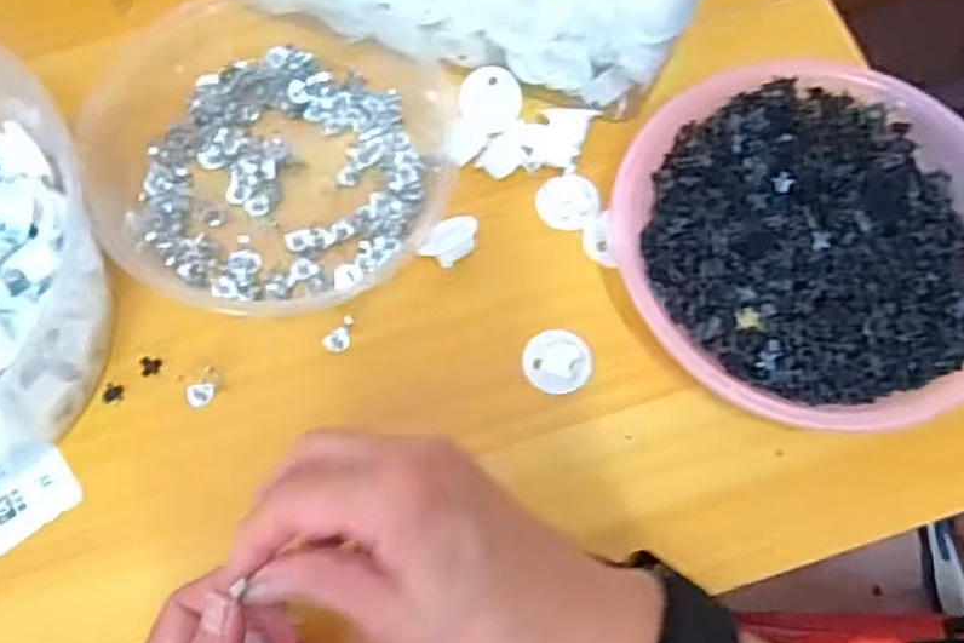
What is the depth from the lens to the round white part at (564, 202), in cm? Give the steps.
Edges: (534, 203), (601, 203)
True size parallel to the image plane: about 3.6 cm
Size in the image = 601 - 534 = 67 px
Focal length: about 830 px
Distance from the camera = focal length * true size / size in the image = 830 * 3.6 / 67 = 44.6 cm
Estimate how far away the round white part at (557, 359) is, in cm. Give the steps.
Edges: (521, 363), (593, 363)
True size parallel to the image plane: about 3.6 cm
Size in the image = 593 - 521 = 72 px
Distance from the camera = focal length * true size / size in the image = 830 * 3.6 / 72 = 41.5 cm
